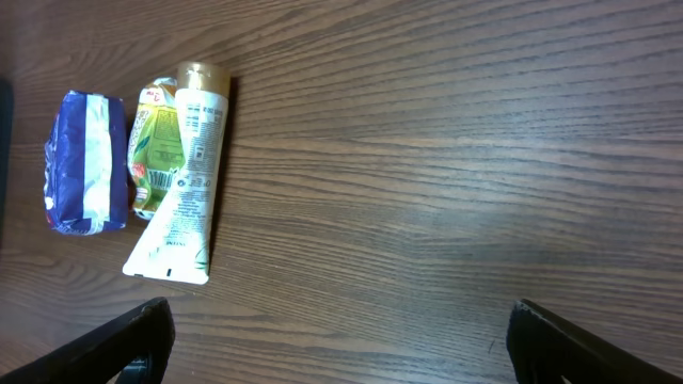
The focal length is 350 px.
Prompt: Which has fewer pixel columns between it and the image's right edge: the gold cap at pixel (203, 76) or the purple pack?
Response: The gold cap

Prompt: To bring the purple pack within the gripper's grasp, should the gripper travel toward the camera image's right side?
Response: No

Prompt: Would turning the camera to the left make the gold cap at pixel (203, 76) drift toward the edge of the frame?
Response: No

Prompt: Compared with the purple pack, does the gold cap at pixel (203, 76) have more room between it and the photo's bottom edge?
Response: Yes

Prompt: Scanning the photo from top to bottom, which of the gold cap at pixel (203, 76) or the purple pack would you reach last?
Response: The purple pack

